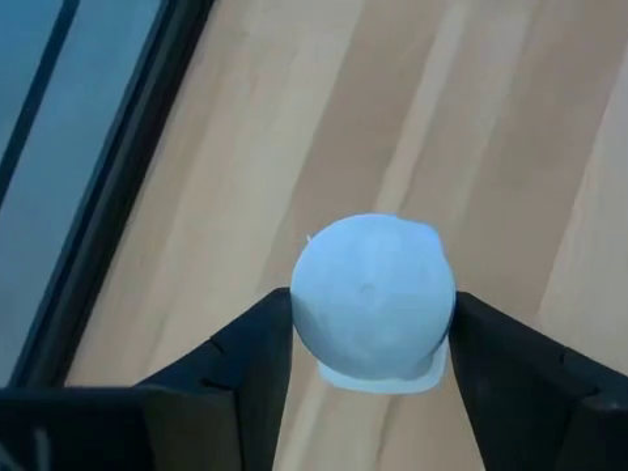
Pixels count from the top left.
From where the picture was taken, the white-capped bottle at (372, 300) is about 99 millimetres away.
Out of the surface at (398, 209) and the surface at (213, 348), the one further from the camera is the surface at (398, 209).
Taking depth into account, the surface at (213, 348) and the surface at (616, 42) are 246 millimetres apart.
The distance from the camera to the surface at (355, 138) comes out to 239 millimetres.
